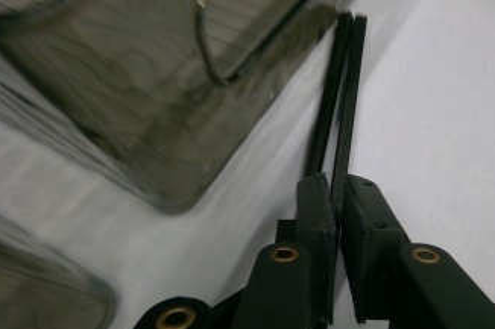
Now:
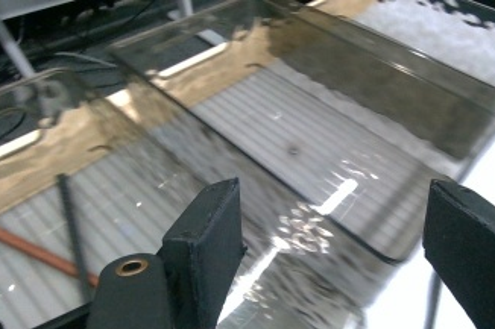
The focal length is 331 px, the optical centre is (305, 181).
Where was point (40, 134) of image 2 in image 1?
out of view
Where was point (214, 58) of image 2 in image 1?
out of view
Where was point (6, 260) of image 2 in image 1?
out of view
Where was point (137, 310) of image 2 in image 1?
on the gripper
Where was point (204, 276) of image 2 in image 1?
on the gripper
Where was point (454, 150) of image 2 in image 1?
out of view
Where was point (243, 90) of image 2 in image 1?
out of view
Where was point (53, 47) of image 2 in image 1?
out of view
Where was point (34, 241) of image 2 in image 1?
out of view
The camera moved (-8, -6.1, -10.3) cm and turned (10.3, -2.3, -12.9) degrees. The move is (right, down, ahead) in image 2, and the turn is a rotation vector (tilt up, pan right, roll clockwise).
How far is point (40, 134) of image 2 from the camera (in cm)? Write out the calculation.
Match in image 1: out of view, so can't triangulate
Depth by eye ≈ 24.1 cm
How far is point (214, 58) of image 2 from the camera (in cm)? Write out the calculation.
Match in image 1: out of view, so can't triangulate
Depth by eye ≈ 33.2 cm
